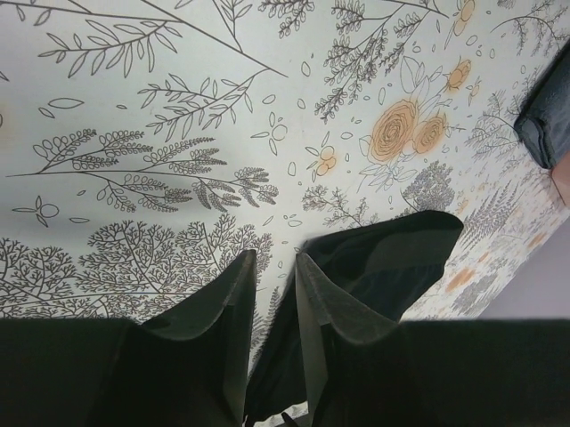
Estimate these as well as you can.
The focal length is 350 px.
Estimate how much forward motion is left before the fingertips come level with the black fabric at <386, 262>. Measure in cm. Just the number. 7.0
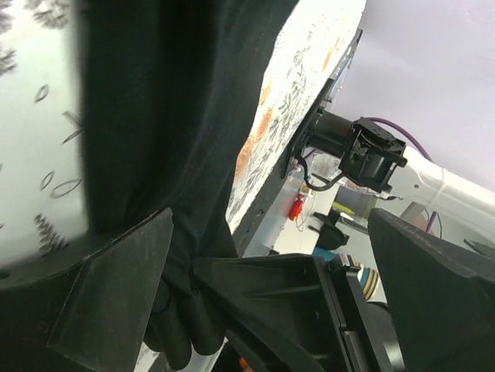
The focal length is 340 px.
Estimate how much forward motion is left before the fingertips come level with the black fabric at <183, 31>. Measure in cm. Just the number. 1.6
